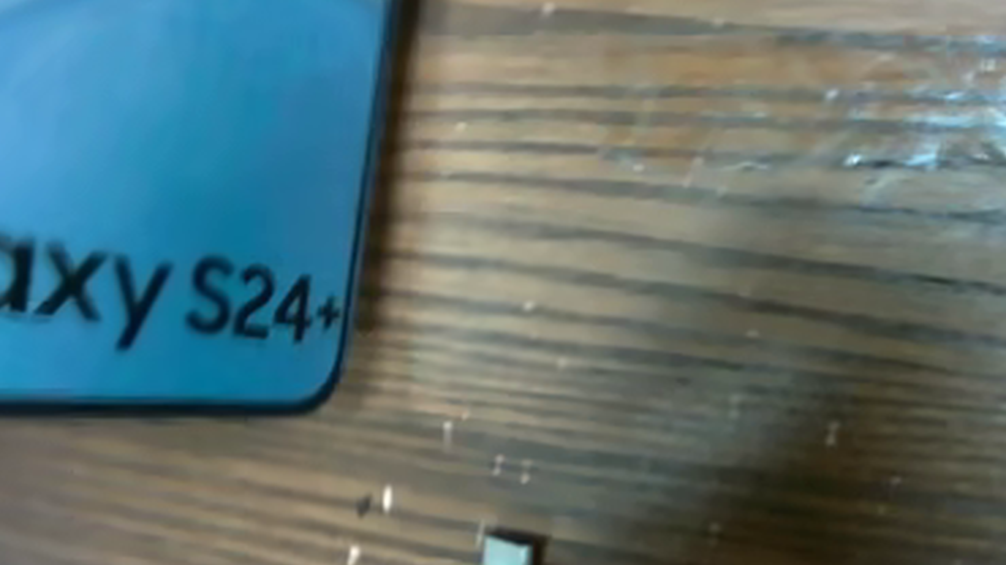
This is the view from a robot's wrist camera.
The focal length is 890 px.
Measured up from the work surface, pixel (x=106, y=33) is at five centimetres.
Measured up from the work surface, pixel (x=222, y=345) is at three centimetres.
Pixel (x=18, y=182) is five centimetres above the work surface.
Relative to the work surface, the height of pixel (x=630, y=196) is zero centimetres.
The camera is twelve centimetres above the work surface.
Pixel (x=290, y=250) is two centimetres above the work surface.
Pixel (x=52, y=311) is five centimetres above the work surface.
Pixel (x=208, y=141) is three centimetres above the work surface.
